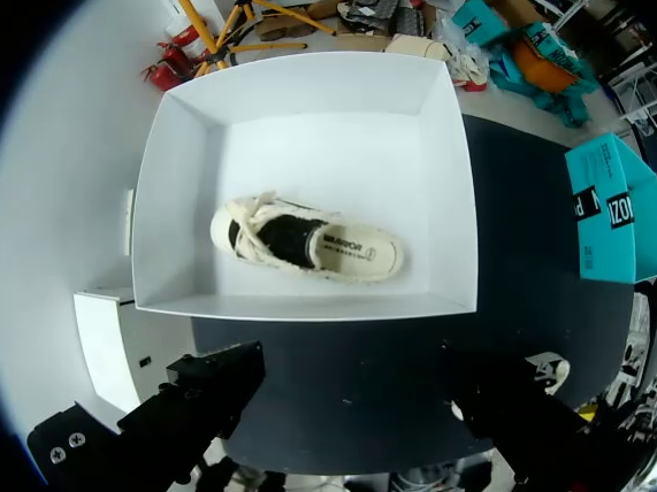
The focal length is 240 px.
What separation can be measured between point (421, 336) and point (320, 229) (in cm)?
22.0

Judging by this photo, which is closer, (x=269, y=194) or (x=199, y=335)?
(x=269, y=194)

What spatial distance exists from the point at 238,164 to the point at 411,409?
49.4cm

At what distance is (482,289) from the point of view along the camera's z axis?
32.4 centimetres

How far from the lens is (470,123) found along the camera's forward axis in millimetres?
341

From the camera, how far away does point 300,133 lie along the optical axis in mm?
358

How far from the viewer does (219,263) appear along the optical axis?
1.170 feet

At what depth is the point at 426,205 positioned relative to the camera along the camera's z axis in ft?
1.104

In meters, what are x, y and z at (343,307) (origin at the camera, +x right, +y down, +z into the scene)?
(0.016, 0.066, 0.256)

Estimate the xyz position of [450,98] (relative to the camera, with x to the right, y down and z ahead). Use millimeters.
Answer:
(132, -171, 212)

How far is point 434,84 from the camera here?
249 millimetres

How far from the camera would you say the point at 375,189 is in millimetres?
344

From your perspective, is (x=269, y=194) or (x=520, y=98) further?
(x=520, y=98)

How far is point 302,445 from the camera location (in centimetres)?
32.9

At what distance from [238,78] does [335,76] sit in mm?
128

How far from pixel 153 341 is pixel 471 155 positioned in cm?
108.3

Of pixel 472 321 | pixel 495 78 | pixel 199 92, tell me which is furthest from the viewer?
pixel 495 78

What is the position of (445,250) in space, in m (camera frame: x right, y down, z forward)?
(0.140, 0.003, 0.268)

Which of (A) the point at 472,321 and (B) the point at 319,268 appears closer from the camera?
(B) the point at 319,268

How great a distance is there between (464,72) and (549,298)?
133.8cm

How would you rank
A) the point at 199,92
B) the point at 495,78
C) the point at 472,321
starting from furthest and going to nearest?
the point at 495,78 → the point at 472,321 → the point at 199,92

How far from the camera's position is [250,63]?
22.6 centimetres

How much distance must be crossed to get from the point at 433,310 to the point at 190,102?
1.410 feet
